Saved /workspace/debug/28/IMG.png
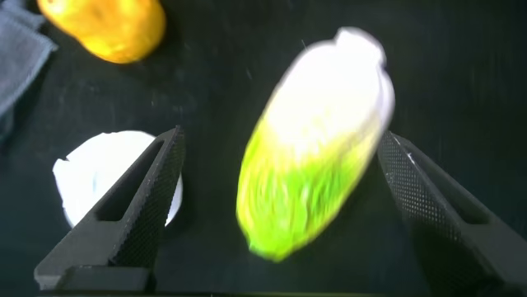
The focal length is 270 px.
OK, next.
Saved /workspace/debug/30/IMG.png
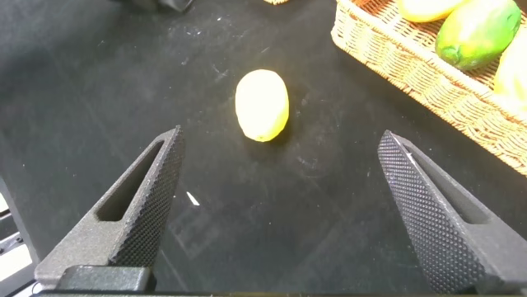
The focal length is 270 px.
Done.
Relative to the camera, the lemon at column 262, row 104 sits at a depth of 11 in.
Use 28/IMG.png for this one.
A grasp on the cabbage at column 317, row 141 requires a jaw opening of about 3 in.
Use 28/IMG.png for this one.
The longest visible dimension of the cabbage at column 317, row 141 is 7 in.
